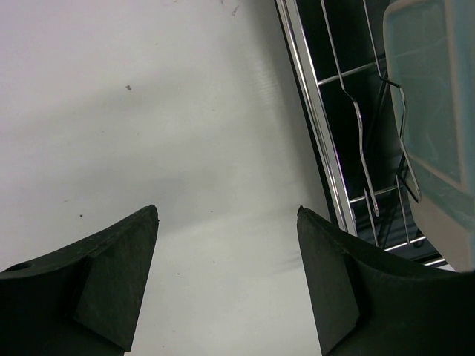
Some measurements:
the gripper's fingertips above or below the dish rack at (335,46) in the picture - below
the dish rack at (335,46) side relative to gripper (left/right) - right
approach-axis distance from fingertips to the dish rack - 143 mm
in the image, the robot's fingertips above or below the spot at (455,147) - below
